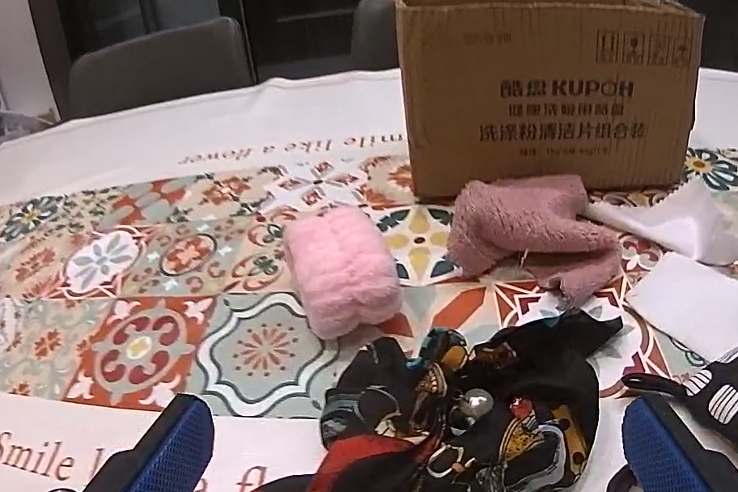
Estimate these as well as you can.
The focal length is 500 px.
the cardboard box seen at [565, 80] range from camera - 329 millimeters
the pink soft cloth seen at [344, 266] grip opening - 54 millimeters
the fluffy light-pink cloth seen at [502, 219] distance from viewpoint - 297 millimeters
